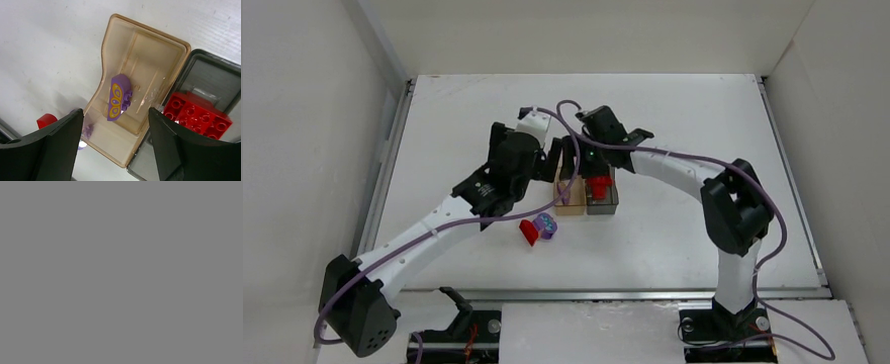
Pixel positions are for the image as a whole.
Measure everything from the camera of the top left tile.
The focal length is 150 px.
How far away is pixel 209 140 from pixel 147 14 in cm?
16.7

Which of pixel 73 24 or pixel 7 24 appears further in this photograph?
pixel 7 24

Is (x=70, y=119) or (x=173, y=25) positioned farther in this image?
(x=173, y=25)

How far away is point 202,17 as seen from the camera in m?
0.167

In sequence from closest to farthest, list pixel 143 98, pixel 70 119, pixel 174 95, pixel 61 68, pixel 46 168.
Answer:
pixel 46 168 < pixel 70 119 < pixel 174 95 < pixel 143 98 < pixel 61 68

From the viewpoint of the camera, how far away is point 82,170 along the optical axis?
1.066ft

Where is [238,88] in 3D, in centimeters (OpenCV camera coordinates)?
(13.2, -0.3, 17.0)

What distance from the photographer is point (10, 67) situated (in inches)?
13.04

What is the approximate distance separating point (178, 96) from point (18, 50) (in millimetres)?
314

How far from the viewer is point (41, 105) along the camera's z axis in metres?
0.322

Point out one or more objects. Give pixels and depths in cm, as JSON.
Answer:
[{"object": "purple brick", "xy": [118, 97], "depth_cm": 19.9}, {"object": "grey bin", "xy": [214, 78], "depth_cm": 17.8}, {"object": "tan bin", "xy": [151, 48], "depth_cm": 19.8}, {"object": "red block", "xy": [196, 114], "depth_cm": 15.7}]

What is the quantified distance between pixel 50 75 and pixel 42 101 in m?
0.067

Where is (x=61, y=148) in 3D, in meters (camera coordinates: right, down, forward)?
(-0.037, 0.037, 0.097)

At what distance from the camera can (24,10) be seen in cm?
27.1

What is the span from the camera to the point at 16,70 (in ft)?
1.064

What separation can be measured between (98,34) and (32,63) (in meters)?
0.160

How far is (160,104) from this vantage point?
167mm

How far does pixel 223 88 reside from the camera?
17.6cm
